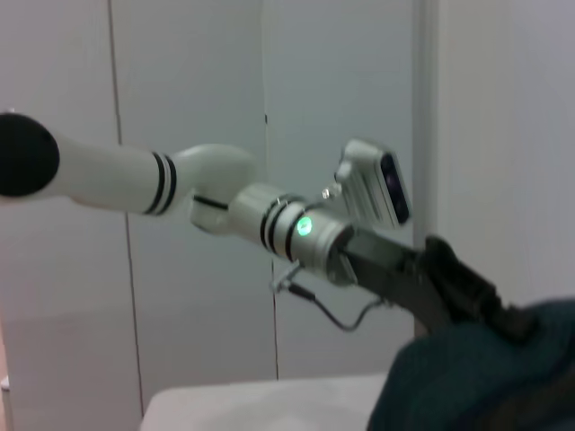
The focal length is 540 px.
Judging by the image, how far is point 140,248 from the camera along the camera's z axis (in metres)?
1.586

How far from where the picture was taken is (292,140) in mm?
1525

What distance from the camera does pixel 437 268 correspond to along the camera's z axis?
0.374 meters

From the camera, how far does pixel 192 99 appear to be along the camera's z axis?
1.541 meters

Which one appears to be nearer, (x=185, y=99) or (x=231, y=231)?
(x=231, y=231)

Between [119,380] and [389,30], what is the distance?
1271mm

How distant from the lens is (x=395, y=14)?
1.437 metres

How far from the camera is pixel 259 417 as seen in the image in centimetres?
64.6

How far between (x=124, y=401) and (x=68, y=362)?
205 millimetres

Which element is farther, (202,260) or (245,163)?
(202,260)

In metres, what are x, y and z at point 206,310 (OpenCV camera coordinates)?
(-0.261, 0.278, 1.624)

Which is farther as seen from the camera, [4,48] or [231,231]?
[4,48]

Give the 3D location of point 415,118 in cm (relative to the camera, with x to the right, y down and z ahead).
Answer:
(32.6, -26.3, 146.1)

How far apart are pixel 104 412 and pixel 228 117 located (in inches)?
38.24

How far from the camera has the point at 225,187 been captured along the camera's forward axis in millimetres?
526

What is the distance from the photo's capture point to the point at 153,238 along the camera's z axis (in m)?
1.583

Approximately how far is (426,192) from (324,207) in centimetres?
103.6

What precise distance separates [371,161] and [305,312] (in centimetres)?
117.3

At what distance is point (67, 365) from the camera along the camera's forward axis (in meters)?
1.640

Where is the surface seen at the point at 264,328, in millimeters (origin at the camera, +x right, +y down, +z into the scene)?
(-87, 334, 1636)

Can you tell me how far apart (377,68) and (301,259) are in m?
1.123
